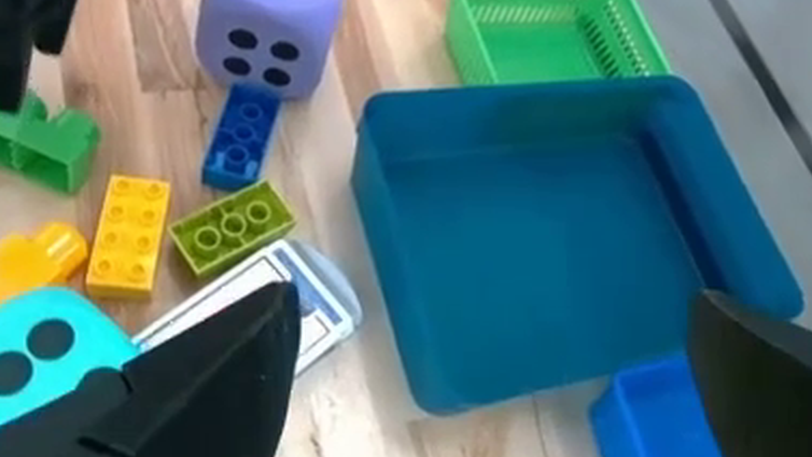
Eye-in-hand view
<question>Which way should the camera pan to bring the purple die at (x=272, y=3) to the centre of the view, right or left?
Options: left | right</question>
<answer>left</answer>
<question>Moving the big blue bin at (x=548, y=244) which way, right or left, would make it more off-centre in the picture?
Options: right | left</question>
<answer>right</answer>
